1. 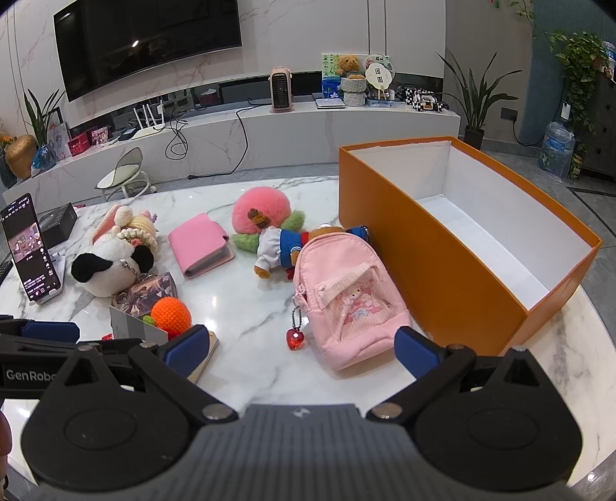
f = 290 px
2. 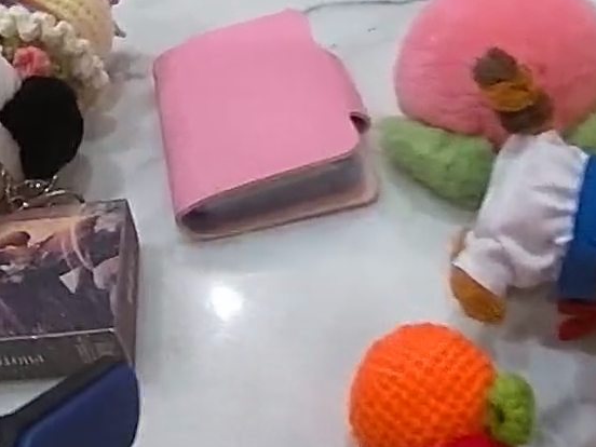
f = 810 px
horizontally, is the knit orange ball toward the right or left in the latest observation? right
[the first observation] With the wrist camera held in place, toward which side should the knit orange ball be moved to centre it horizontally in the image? right
